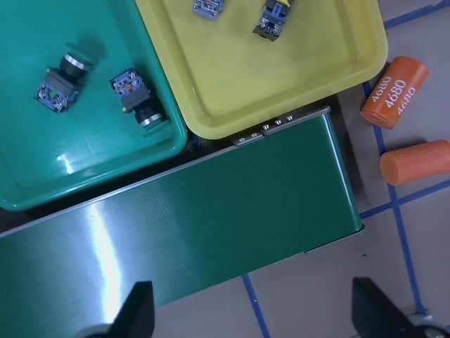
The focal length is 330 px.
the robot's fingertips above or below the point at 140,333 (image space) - above
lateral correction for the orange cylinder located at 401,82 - right
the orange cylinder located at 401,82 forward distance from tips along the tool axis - 252 mm
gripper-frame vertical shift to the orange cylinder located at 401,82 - 135 mm up
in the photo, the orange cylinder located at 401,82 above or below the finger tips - above
